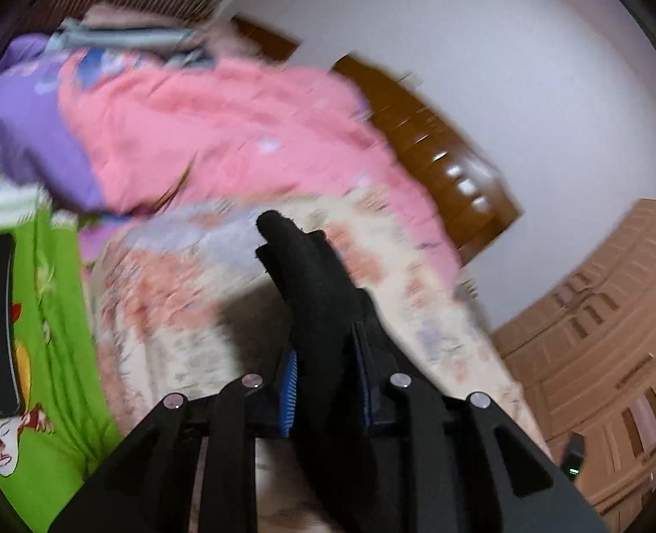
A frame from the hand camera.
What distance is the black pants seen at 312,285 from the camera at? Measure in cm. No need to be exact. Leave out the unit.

13

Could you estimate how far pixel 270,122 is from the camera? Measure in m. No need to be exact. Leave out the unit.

0.61

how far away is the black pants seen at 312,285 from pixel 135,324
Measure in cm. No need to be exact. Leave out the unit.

10

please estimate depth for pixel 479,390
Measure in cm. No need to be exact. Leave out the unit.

36

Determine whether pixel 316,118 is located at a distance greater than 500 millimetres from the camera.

Yes

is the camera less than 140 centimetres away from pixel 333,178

Yes

